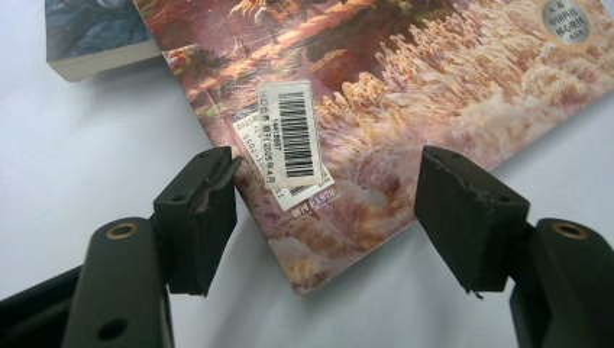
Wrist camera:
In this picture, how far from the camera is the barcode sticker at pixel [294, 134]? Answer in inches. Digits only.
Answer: 4
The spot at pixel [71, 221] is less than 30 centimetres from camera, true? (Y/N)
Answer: Y
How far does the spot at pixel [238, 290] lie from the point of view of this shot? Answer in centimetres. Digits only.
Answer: 11
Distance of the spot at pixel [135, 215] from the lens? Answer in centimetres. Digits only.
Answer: 12
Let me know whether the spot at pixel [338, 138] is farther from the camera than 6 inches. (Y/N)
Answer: N
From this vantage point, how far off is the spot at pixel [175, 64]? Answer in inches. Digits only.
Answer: 4
